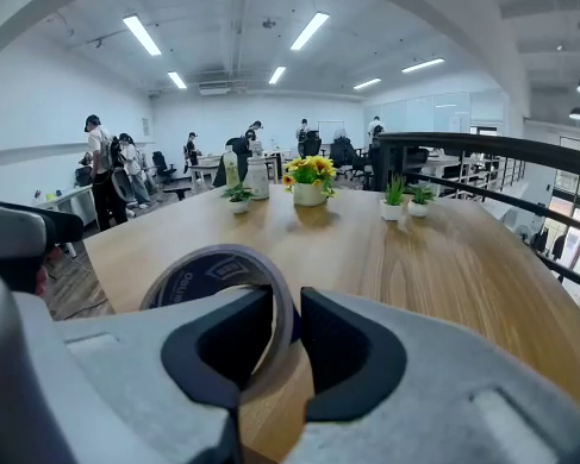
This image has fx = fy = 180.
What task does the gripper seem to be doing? It seems to be picking up or placing a roll of tape on the wooden table.
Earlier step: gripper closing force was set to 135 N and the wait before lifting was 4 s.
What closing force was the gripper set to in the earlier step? 135 N
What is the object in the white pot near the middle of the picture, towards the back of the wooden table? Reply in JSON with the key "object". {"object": "yellow flowers"}
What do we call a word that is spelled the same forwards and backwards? A word spelled the same forwards and backwards is called a palindrome.
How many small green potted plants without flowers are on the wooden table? There are three small green potted plants without flowers.
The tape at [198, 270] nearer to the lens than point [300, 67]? yep
